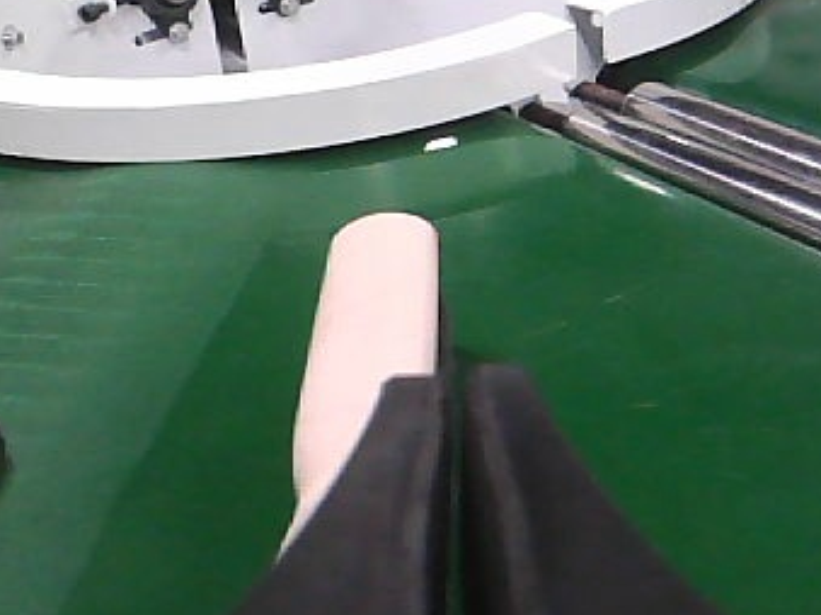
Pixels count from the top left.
Input: Please say if the broom at 369,347 is on the left or right of the tool.
Output: left
Input: If the end effector travels 10 cm straight along where it's pointed, does it stop short of the broom at 369,347? Reply YES or NO.
Output: YES
